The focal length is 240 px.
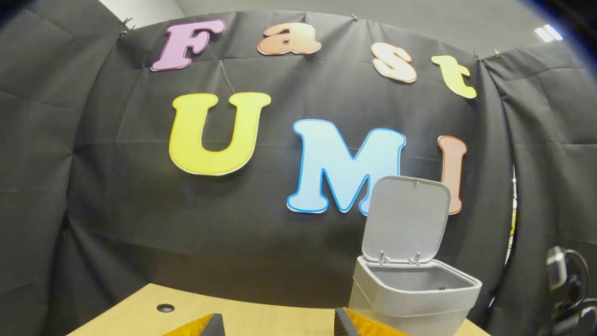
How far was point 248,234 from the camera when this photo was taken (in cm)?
66.0

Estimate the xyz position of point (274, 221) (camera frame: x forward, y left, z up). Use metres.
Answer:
(0.672, 0.069, -0.175)

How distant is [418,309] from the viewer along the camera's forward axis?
0.831 feet

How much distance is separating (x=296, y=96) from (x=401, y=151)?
0.395m

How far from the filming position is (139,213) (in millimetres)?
643

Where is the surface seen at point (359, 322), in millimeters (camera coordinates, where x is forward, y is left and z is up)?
(107, -39, -99)

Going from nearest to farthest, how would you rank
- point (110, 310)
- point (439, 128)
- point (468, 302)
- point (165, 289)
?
point (468, 302) < point (110, 310) < point (165, 289) < point (439, 128)

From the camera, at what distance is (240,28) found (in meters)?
0.805

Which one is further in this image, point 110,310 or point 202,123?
point 202,123

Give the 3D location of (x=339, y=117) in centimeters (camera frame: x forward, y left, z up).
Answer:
(75.0, -13.3, 18.7)

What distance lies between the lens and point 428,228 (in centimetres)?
47.6

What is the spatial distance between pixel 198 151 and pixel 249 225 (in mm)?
305

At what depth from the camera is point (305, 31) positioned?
820 millimetres

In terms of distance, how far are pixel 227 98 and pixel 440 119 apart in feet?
2.497

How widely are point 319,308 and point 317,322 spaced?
9.0cm

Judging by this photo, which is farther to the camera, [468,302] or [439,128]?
[439,128]

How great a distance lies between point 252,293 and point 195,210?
13.60 inches

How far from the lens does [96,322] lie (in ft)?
0.977

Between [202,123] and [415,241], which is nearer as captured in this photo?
[415,241]

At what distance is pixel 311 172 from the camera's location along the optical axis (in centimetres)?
70.2

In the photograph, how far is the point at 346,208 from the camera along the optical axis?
2.269 feet

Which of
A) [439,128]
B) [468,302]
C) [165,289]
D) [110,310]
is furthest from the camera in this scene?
[439,128]

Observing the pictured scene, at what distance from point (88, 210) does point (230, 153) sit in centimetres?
61.4
